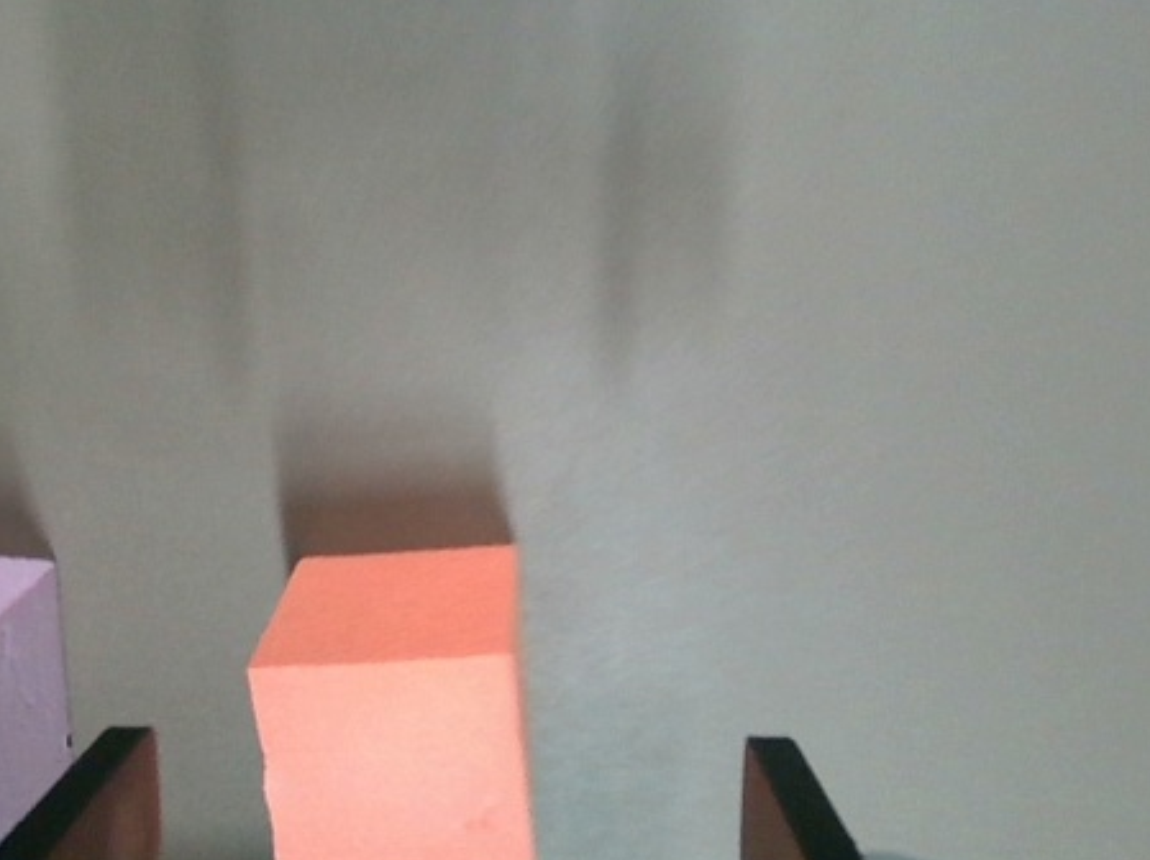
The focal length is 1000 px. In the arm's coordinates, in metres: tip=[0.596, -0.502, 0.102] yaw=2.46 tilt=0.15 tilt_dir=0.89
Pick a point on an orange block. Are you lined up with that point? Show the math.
Orange block: at (385, 669)
Spot straight below the gripper: (467, 640)
Offset right in the image ≈ -0.017 m
Offset up in the image ≈ -0.002 m
Image right, in the arm's axes = (cos(yaw), sin(yaw)) = (cos(2.46), sin(2.46)) = (-0.777, 0.630)
Image up, in the arm's axes = (-sin(yaw), cos(yaw)) = (-0.630, -0.777)
Move = offset right × image right + offset up × image up = -0.017 × (-0.777, 0.630) + (-0.002) × (-0.630, -0.777) = (0.014, -0.009) m
New position = tip + move = (0.596, -0.502) + (0.014, -0.009) = (0.610, -0.511) m
Length of the move = √(0.014² + (-0.009)²) = 0.017 m
Lined up (within 0.02 m)? 0.017 < 0.02, so yes
